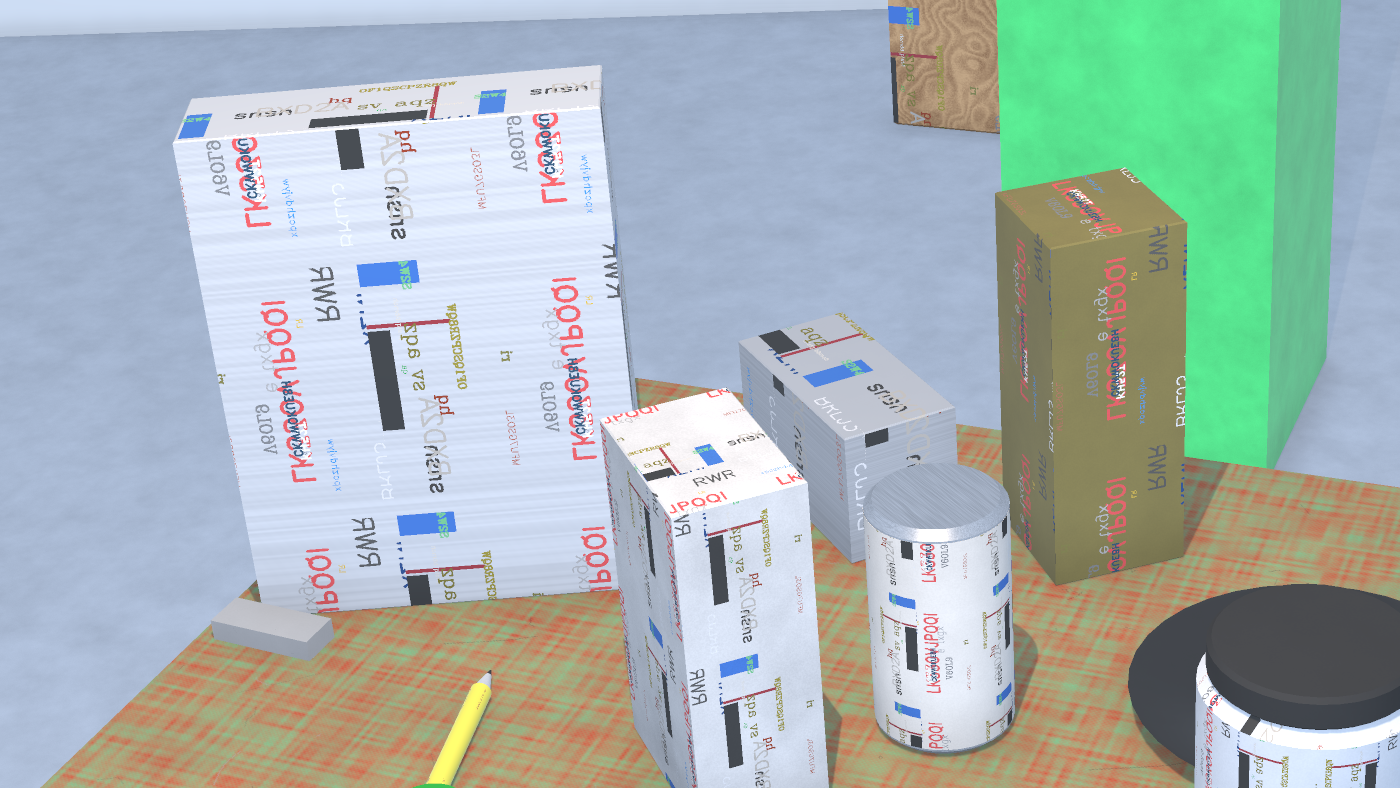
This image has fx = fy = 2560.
- Give me the depth of the block at (272, 629). Round it.
- The block at (272, 629) sits about 4 ft away.
- Could you estimate how far the box at (415, 332) is from the camera? Round it.
- It's about 4 ft away.
- Which has more distance from the camera: the spot at pixel (1017, 504) or the spot at pixel (1307, 784)?
- The spot at pixel (1017, 504) is farther.
- What's the depth of the spot at pixel (752, 482) in this frame? Round it.
- That's 4 ft.
- Depth of the spot at pixel (239, 570) from the viewer? Round it.
- Approximately 9 ft.
- Tell me if the spot at pixel (503, 104) is nearer to the camera than 2 ft. Yes or no?
- No
- Give an estimate of the distance between the block at (272, 629) and the spot at pixel (1307, 784). Round it.
- Roughly 2 ft.
